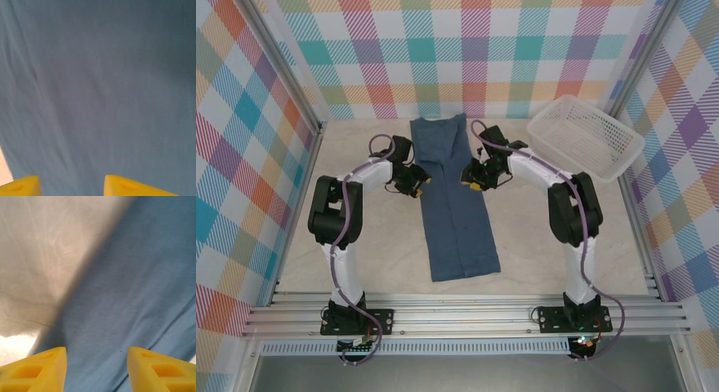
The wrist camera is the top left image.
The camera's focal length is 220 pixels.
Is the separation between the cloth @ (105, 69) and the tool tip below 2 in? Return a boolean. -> false
